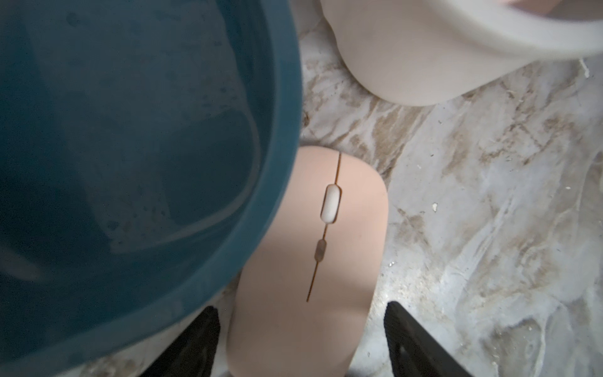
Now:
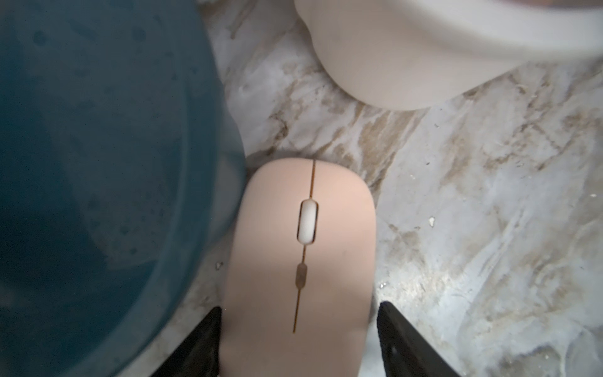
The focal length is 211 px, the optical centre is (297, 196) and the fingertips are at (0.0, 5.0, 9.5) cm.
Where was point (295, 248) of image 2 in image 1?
[317, 225]
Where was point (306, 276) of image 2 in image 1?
[324, 251]
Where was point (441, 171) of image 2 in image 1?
[443, 163]
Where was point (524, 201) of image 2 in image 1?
[512, 191]
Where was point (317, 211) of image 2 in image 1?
[340, 195]
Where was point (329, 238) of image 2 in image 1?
[349, 220]
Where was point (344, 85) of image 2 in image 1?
[363, 81]
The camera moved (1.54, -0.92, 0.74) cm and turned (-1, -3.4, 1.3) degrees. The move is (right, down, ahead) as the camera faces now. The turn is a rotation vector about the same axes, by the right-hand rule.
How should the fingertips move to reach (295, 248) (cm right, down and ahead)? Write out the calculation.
Match in image 1: (317, 225)
Lens distortion: small
Corrected for the turn = (317, 225) rotated by (1, 3.4, -1.3) degrees = (330, 221)
Shift in x = 330 − 295 = 35 px
Pixels from centre = 330 − 297 = 33 px
Depth = (focal length × move right − pixels from centre × move ahead) / shift = (211 × 1.54 − 33 × 0.74) / 35 = (324.94 − 24.42) / 35 = 300.52 / 35 = 8.6 cm
Right of the camera = (x − centre x) × depth / focal length = (295 − 297) × 8.6 / 211 = -0.1 cm
Down from the camera = (y − centre y) × depth / focal length = (248 − 196) × 8.6 / 211 = 2.1 cm
Offset = (right, down, depth) − fingertips = (-0.1, 2.1, 8.6) − (0.0, 5.0, 9.5) = (-0.1, -2.9, -0.9) cm
Between the fingers? no
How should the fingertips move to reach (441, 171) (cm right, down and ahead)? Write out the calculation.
Match in image 1: (443, 163)
Lens distortion: small
Corrected for the turn = (443, 163) rotated by (1, 3.4, -1.3) degrees = (462, 154)
Shift in x = 462 − 441 = 21 px
Pixels from centre = 462 − 297 = 165 px
Depth = (focal length × move right − pixels from centre × move ahead) / shift = (211 × 1.54 − 165 × 0.74) / 21 = (324.94 − 122.1) / 21 = 202.84 / 21 = 9.7 cm
Right of the camera = (x − centre x) × depth / focal length = (441 − 297) × 9.7 / 211 = 6.6 cm
Down from the camera = (y − centre y) × depth / focal length = (171 − 196) × 9.7 / 211 = -1.1 cm
Offset = (right, down, depth) − fingertips = (6.6, -1.1, 9.7) − (0.0, 5.0, 9.5) = (6.6, -6.1, 0.2) cm
Between the fingers? no
